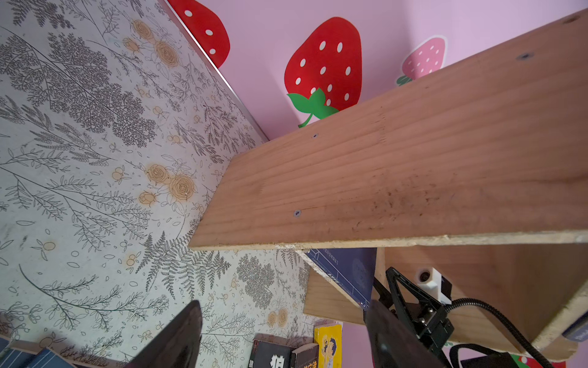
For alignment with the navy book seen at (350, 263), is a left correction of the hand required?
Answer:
no
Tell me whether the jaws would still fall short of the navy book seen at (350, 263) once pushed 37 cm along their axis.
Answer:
no
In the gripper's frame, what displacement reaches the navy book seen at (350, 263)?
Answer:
9.3 cm to the right, 13.8 cm down, 16.2 cm forward
